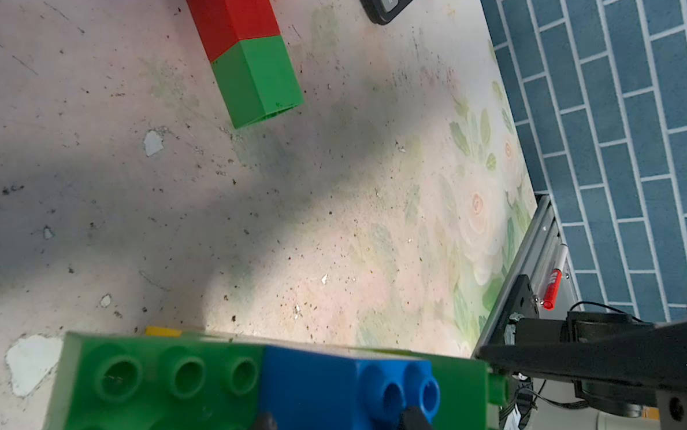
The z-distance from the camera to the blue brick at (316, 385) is 0.098 meters.
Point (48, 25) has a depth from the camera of 0.162 meters.
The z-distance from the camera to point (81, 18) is 0.172 meters.
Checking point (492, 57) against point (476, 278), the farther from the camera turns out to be point (492, 57).
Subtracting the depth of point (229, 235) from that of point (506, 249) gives 0.297 meters.
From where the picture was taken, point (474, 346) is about 0.422 meters away.
